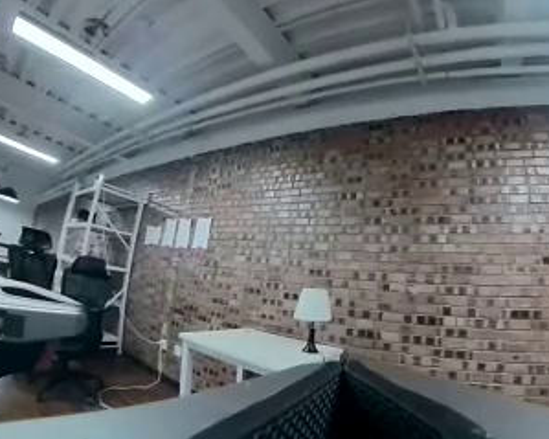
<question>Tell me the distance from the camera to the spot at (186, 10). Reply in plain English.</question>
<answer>The distance from the camera to the spot at (186, 10) is 6.3 ft.</answer>
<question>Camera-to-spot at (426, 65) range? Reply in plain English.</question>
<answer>From where the picture was taken, the spot at (426, 65) is about 4.7 ft away.</answer>
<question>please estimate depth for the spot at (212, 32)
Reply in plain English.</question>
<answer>Looking through the camera, the spot at (212, 32) is about 7.0 ft away.</answer>
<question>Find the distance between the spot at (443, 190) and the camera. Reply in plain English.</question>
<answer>Measured from the camera, the spot at (443, 190) is 4.9 ft away.</answer>
